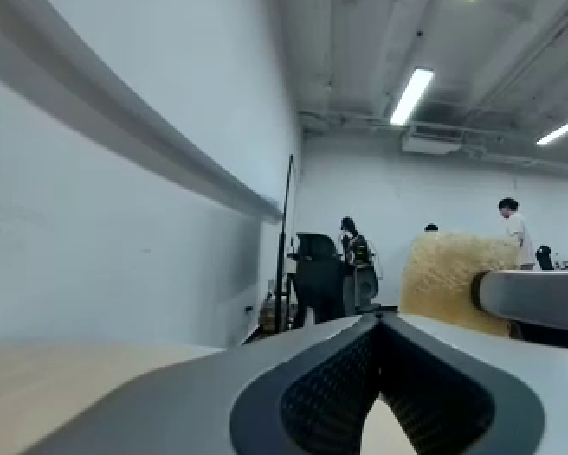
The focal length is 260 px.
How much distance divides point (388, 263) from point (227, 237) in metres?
2.62

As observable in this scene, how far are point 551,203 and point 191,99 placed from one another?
5.62 m

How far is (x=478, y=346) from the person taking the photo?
0.07 m

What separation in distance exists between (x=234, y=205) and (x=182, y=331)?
39.59 inches

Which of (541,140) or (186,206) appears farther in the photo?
(541,140)

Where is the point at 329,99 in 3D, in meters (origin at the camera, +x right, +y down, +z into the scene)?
(0.549, -1.755, 3.308)

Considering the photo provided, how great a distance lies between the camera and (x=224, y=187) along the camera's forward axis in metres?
1.91

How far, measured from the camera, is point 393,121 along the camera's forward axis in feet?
10.01

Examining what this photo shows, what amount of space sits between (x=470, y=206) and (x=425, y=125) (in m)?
1.62

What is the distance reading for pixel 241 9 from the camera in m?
1.28

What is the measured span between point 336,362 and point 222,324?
6.999 feet

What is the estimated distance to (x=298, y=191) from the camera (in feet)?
13.58

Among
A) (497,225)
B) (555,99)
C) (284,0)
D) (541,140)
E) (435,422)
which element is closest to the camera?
(435,422)

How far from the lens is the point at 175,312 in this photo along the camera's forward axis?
1412 millimetres

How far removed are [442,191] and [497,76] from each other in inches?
79.42

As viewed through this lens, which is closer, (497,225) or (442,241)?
(442,241)

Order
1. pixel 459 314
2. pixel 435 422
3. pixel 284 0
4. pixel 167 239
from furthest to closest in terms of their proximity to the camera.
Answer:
pixel 284 0
pixel 167 239
pixel 459 314
pixel 435 422

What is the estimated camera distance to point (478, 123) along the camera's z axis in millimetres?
3053

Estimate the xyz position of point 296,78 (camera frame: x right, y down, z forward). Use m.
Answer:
(0.064, -1.736, 2.834)

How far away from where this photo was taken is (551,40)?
4.140ft

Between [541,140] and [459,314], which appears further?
[541,140]

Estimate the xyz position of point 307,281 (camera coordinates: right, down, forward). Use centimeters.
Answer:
(14.5, 35.8, 177.3)

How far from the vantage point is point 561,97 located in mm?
1953
